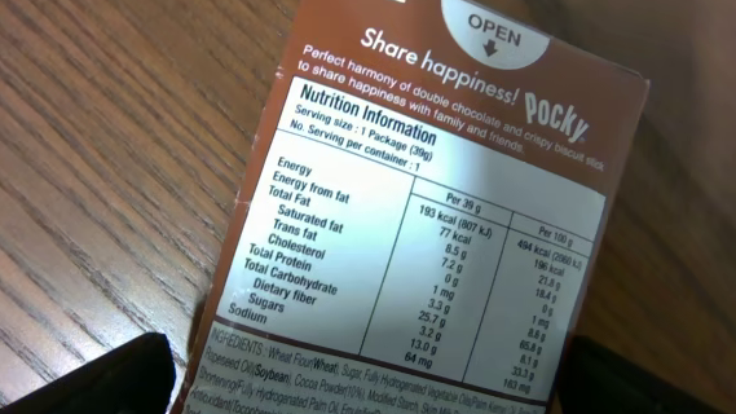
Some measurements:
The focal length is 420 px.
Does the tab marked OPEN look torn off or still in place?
The tab looks like it is still in place.
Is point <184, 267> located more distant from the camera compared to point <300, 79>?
yep
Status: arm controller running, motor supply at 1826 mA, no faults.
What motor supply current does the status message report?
The motor supply current is 1826 mA.
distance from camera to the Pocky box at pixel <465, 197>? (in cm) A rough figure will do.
around 9 centimetres
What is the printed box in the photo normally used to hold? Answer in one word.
Snacks
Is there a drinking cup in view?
No, there isn't one.
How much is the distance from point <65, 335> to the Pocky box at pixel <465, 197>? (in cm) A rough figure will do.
around 10 centimetres
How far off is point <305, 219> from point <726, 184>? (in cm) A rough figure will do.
around 12 centimetres
